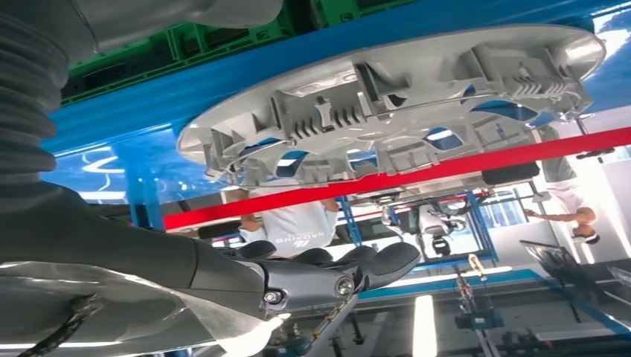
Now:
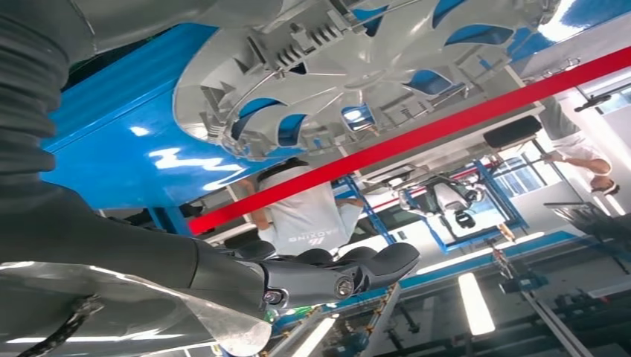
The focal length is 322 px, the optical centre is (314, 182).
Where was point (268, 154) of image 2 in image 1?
[262, 183]
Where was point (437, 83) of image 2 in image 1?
[450, 140]
